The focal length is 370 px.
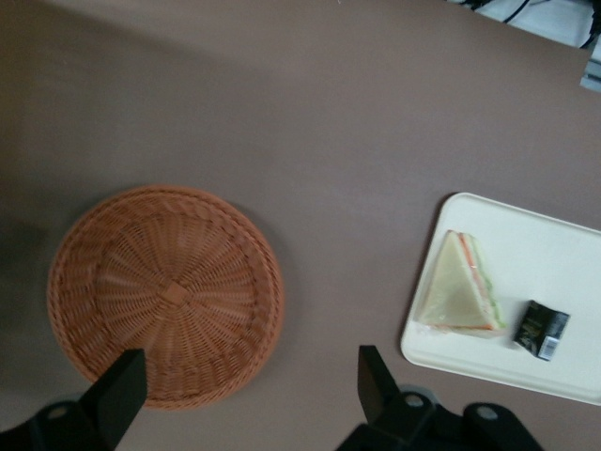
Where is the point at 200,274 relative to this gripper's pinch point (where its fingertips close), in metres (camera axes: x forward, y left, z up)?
(0.335, 0.128, -0.008)

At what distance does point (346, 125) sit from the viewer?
507 millimetres

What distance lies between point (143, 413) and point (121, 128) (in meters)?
0.406

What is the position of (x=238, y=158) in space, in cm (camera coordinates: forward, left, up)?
(49.9, 8.8, 9.9)

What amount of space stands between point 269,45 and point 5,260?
0.458 metres

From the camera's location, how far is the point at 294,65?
49.3cm

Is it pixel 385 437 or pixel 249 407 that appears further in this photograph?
pixel 249 407

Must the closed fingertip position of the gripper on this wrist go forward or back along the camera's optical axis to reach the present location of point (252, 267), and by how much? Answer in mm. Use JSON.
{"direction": "forward", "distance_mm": 331}

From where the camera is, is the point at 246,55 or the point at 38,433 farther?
the point at 246,55

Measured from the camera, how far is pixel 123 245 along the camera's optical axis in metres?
0.488

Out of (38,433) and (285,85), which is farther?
(285,85)

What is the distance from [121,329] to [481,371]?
540mm

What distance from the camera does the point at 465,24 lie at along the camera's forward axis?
1.661 feet

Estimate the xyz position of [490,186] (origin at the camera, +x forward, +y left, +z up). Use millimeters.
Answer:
(535, -277, 65)

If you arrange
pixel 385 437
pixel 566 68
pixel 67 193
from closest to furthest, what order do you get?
1. pixel 385 437
2. pixel 67 193
3. pixel 566 68

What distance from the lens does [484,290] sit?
0.479m

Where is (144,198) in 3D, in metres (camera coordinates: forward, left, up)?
(0.442, 0.194, 0.039)

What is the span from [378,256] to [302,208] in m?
0.132

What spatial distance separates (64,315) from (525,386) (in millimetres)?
682

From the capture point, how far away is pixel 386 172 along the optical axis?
1.704 feet

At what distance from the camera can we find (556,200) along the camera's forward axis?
0.546 m

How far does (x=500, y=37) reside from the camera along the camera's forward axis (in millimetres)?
512

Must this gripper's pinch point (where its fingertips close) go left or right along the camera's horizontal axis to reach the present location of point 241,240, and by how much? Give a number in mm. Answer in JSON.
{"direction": "left", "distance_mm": 68}

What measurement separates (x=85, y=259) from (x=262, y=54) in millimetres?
356

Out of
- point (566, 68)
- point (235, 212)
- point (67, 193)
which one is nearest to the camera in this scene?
point (235, 212)

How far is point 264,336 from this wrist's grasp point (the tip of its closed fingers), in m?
0.327

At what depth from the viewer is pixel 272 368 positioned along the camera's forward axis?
1.763ft
